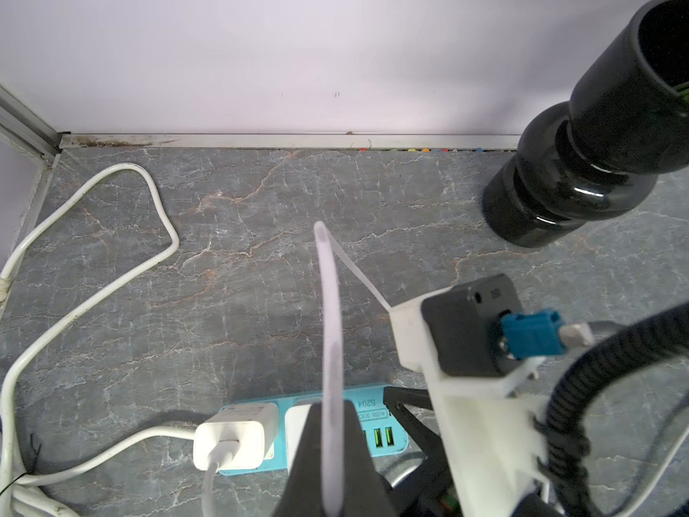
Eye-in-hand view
<question>Which sits closer to the camera, the surface at (95, 489) or the small adapter seen at (235, 432), in this frame?</question>
<answer>small adapter seen at (235, 432)</answer>
<question>please estimate depth for the surface at (516, 86)
I need it in millimeters. Just the number.</question>
<answer>342</answer>
<question>How much distance separates the camera from the surface at (491, 265) in millimeters? Just the number.</question>
<answer>328</answer>
<question>From the camera, how far is the surface at (389, 278) in millimeters? Just the number.</question>
<answer>318</answer>
